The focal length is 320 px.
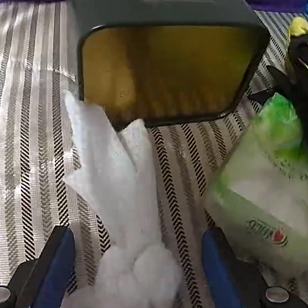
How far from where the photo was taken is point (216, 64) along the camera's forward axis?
0.130 metres

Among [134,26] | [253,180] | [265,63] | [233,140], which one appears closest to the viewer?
[134,26]

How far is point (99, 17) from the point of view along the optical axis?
10.3 centimetres

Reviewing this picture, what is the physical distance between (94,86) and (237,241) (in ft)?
0.284

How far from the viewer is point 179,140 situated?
0.509 feet

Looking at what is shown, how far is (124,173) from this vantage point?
126 millimetres

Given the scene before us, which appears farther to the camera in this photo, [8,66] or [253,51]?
[8,66]

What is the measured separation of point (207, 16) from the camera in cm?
11.0

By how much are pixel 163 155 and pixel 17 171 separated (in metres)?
0.069

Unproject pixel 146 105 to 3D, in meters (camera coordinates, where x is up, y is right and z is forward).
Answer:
(0.022, -0.003, 0.143)

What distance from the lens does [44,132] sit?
0.147 m

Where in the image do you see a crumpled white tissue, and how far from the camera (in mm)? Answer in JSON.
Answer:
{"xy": [120, 209], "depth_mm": 120}

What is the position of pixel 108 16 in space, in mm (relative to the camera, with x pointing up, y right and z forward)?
(48, -15, 103)

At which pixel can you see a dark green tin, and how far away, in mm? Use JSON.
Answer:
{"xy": [159, 4], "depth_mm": 110}

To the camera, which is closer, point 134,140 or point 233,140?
point 134,140

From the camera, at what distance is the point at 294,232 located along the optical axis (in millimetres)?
114

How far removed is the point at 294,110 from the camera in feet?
0.487

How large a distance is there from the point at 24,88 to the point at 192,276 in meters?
0.127

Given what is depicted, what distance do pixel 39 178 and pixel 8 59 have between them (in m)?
0.085
